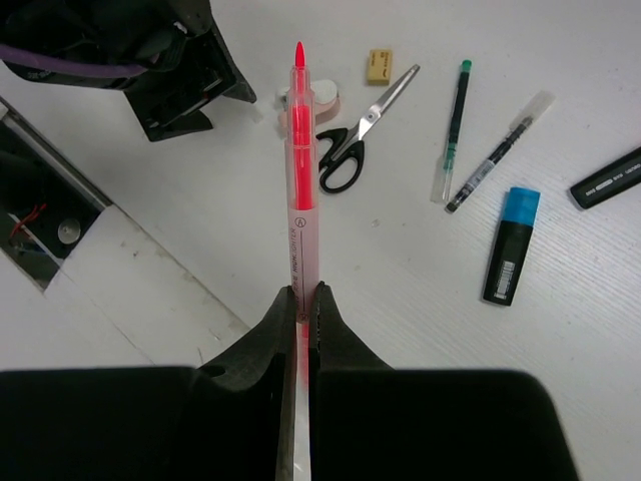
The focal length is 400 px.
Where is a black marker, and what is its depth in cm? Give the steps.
Location: (611, 180)
Opposite edges: (602, 168), (616, 193)
Span in pixels = sqrt((616 - 602)^2 + (193 - 168)^2) = 29 px
True span: about 2.5 cm
Depth = focal length * true span / span in pixels = 400 * 2.5 / 29 = 34.5 cm
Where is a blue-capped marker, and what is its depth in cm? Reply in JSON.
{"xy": [511, 246], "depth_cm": 34.3}
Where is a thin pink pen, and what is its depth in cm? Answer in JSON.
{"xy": [300, 170], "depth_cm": 11.7}
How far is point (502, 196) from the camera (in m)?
0.36
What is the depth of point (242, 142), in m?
0.42
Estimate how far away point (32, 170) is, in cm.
44.7
